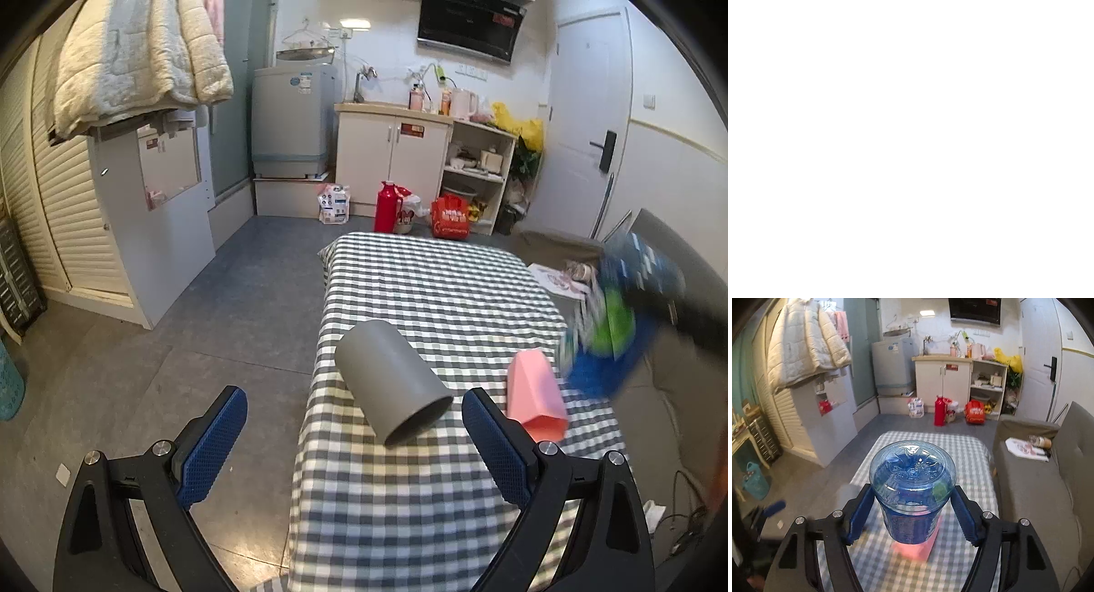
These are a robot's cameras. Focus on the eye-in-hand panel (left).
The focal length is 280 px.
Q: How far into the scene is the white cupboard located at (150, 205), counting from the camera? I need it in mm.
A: 829 mm
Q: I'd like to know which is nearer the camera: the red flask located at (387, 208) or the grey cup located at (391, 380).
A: the grey cup
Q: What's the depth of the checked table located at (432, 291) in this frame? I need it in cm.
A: 41.3 cm
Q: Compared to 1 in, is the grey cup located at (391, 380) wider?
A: yes
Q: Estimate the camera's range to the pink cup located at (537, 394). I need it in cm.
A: 21.0 cm
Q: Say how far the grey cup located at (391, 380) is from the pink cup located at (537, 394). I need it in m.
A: 0.141 m
